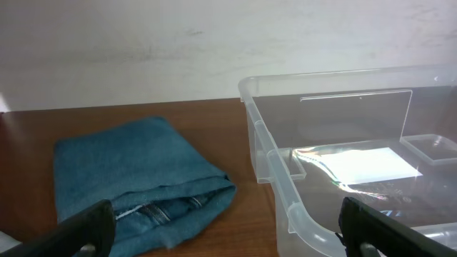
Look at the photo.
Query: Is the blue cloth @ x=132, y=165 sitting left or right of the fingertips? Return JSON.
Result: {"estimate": "left"}
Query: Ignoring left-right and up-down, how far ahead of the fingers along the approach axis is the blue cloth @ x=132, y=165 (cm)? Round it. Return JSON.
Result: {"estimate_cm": 18}
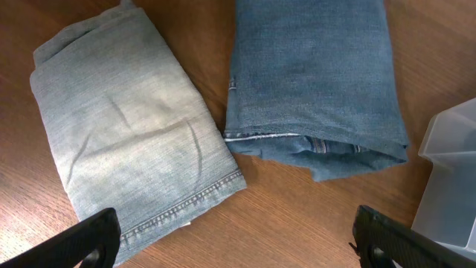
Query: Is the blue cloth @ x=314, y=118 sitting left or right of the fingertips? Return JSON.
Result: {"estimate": "right"}
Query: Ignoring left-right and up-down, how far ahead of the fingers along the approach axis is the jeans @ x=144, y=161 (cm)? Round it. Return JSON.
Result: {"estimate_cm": 14}
